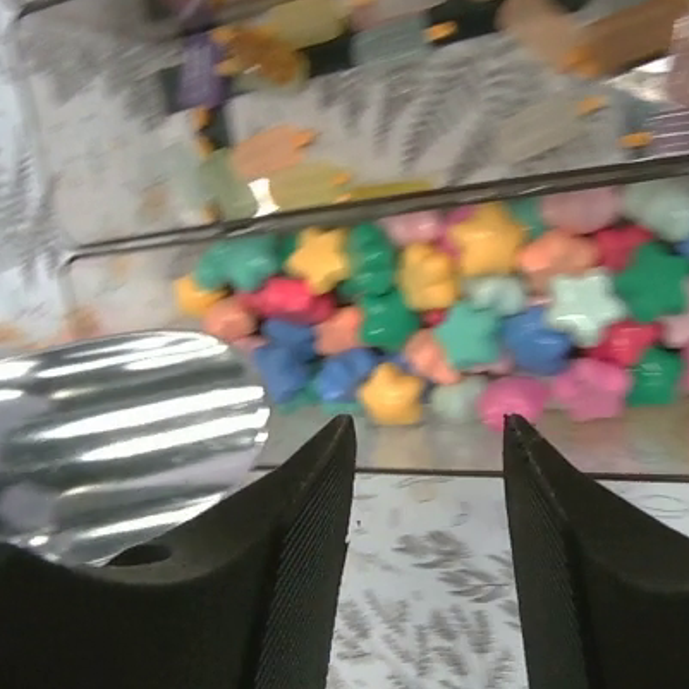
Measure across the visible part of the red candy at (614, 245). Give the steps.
Actual size ≈ 1.5 cm
Edges: (600, 261), (634, 225)
Size in the image = √((634 - 600)² + (261 - 225)²) = 50 px
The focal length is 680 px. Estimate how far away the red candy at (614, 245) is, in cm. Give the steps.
Depth = focal length × actual size / size in the image = 680 × 1.5 / 50 = 20.4 cm
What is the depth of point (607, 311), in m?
0.198
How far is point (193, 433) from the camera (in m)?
0.202
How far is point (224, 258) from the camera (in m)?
0.257
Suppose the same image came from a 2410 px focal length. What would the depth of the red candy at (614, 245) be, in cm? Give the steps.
Depth = focal length × actual size / size in the image = 2410 × 1.5 / 50 = 72.3 cm
